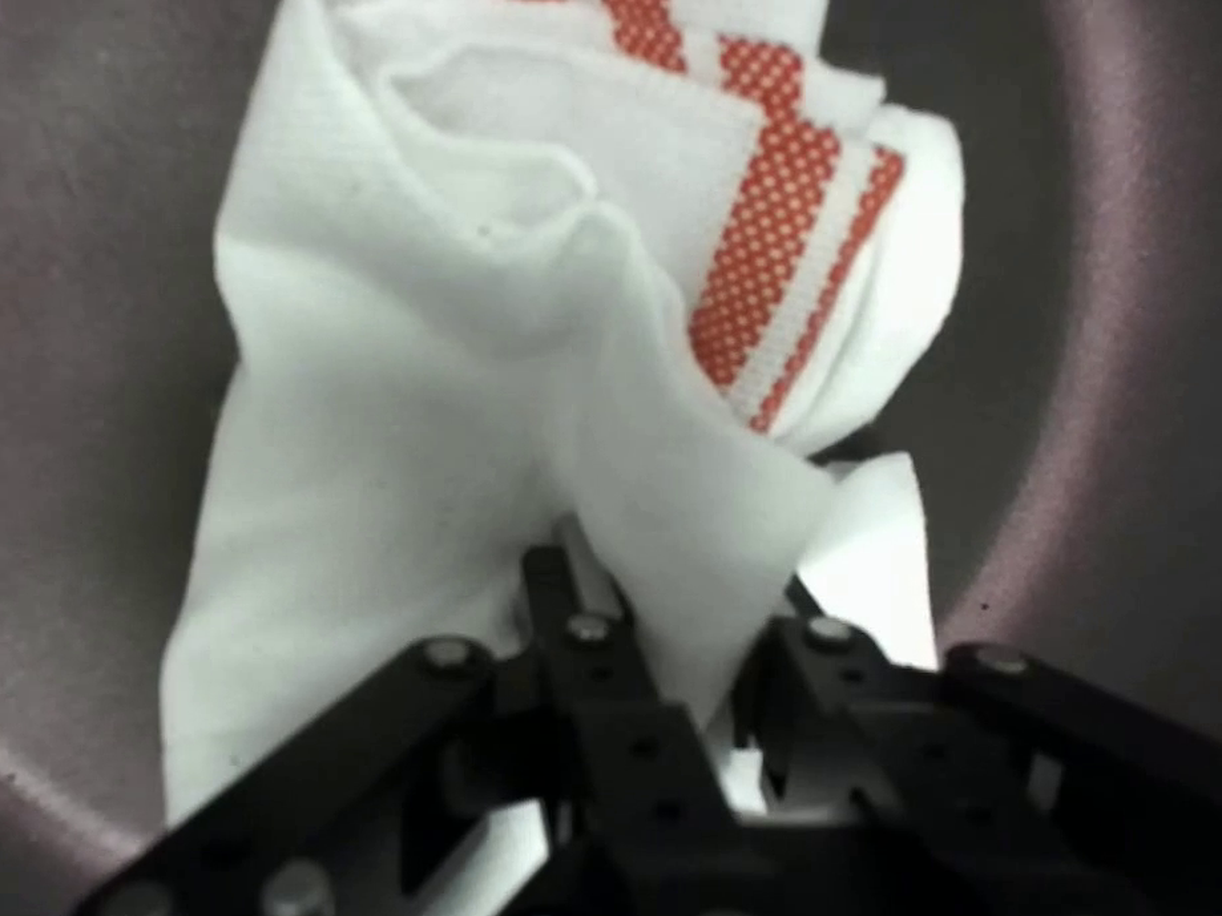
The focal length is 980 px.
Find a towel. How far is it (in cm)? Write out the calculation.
Position in the image: (386, 452)
Endpoints: (221, 412), (876, 412)
Size in pixels = 876 - 221 = 655 px
Actual size ≈ 10.4 cm
Depth = focal length * actual size / size in pixels = 980 * 10.4 / 655 = 15.6 cm
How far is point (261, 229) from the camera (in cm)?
14.1
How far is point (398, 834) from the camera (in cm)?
10.1
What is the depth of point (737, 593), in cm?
13.0
